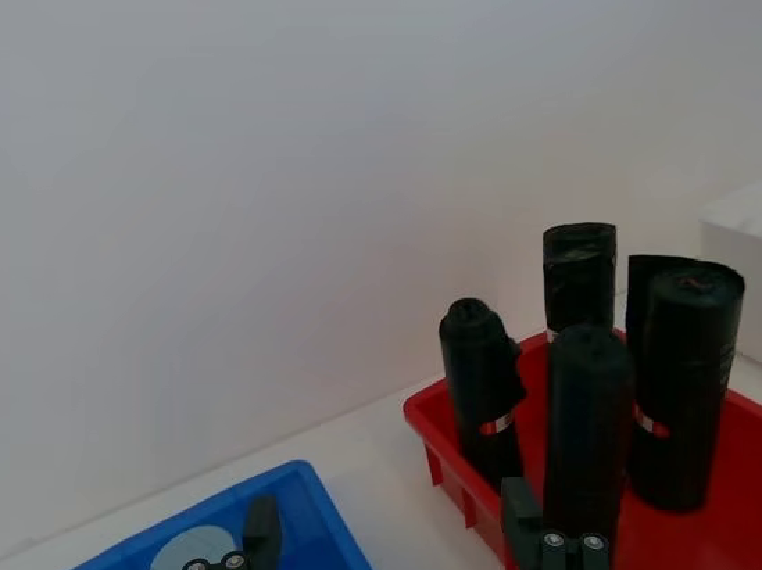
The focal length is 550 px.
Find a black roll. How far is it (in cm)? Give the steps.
Location: (480, 354)
Edges: (451, 399), (523, 389)
Apparent span = sqrt((523 - 451)^2 + (399 - 389)^2) = 73 px
Real span: about 4.2 cm
Depth = focal length * real span / apparent span = 550 * 4.2 / 73 = 31.6 cm
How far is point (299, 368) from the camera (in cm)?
46.7
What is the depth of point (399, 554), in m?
0.373
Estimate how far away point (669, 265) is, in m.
0.301
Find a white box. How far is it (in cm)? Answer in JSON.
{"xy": [761, 214], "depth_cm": 48.6}
